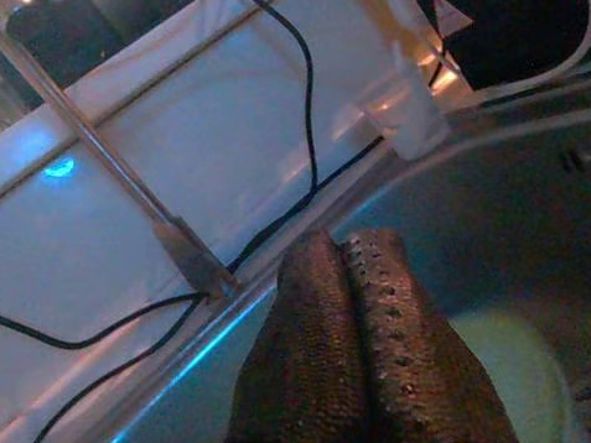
- depth from camera for the spot at pixel 82,150
- about 17.8 inches
- I'm trying to figure out if the spot at pixel 238,339 or the spot at pixel 203,144 is closer to the camera. Which?
- the spot at pixel 238,339
- Please compute the straight-line distance between the spot at pixel 56,379 and the spot at pixel 82,150.
- about 8.4 inches
- How far is it from the spot at pixel 66,246 over to the spot at pixel 203,144?
- about 6.4 inches
- Does the spot at pixel 347,316 or the spot at pixel 66,246 sit farther from the camera?
- the spot at pixel 66,246
